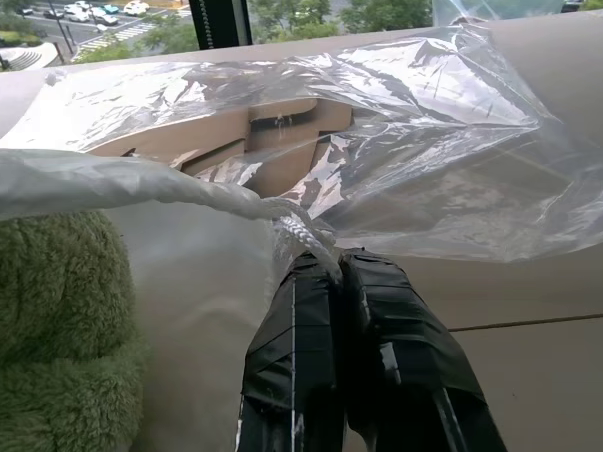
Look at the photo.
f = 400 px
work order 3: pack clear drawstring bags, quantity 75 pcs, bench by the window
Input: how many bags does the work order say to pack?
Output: it says to pack 75 pcs.
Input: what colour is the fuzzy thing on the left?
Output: it's a dull green.
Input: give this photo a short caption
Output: gripper by a clear plastic bag
Input: Camera-to-pale green towel at 46,338 range?
Output: 9.9 cm.
Input: Distance, the pale green towel at 46,338 to pixel 547,333?
Output: 15.2 cm.
Input: How far does pixel 229,2 lie from the point of view of this shot?
Output: 66.8 cm.
Input: Is it more than 20 cm from the camera to pixel 103,250?
Output: No.
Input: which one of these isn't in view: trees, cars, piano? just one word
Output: piano
